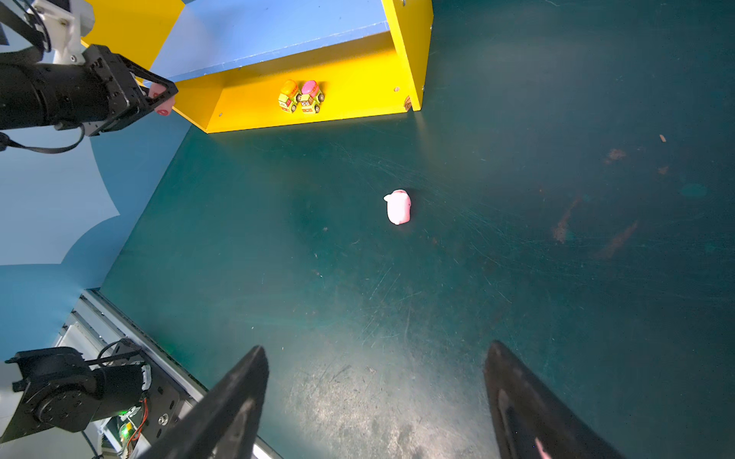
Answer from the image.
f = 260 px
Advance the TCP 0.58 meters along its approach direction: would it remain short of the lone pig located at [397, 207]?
Nope.
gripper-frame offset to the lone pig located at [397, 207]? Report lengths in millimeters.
40 millimeters right / 58 millimeters down / 240 millimeters forward.
